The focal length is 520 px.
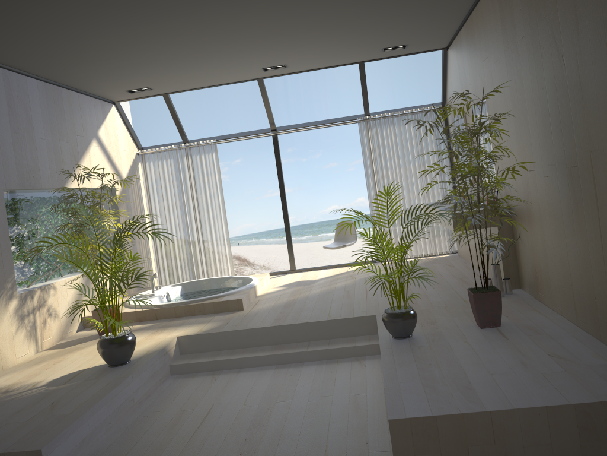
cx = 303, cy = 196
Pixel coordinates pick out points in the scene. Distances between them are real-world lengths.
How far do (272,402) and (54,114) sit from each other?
4.04m

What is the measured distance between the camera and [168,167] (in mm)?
7783

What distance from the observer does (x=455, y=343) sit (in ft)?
11.7

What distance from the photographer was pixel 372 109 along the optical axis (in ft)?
57.9

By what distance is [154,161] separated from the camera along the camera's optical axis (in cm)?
781

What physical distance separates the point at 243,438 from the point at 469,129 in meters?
2.45

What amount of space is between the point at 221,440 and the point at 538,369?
1904 millimetres

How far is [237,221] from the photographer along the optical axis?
17668mm

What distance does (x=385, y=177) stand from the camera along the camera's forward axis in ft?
24.4

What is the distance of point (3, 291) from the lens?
4.62 m

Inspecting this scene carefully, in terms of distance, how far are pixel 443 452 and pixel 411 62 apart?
1599 cm

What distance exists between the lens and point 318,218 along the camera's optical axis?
18.0 metres

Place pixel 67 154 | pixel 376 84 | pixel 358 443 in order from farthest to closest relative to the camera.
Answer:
pixel 376 84 > pixel 67 154 > pixel 358 443

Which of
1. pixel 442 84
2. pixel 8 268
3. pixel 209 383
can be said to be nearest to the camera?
pixel 209 383

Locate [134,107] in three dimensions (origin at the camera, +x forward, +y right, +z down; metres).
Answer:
(16.42, -5.28, -2.79)

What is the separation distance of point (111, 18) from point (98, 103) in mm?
2834

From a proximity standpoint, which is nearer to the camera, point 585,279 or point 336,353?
point 585,279

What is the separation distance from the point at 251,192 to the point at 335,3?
13454mm

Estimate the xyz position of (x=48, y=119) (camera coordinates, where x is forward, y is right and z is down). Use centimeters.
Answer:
(567, -275, -83)

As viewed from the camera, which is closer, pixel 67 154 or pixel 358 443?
pixel 358 443

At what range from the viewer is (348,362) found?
4280 millimetres

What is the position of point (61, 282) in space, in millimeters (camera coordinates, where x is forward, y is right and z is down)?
(5507, -2535, 900)

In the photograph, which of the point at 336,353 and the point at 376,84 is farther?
the point at 376,84
